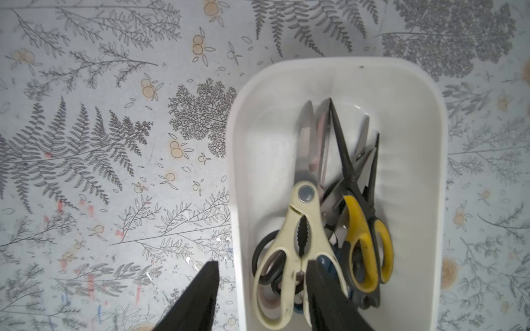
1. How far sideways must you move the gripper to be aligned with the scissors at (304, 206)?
Close to 4cm to the right.
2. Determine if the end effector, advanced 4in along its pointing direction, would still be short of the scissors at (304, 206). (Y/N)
N.
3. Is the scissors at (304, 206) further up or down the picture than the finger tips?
In the picture, the scissors at (304, 206) appears further up.
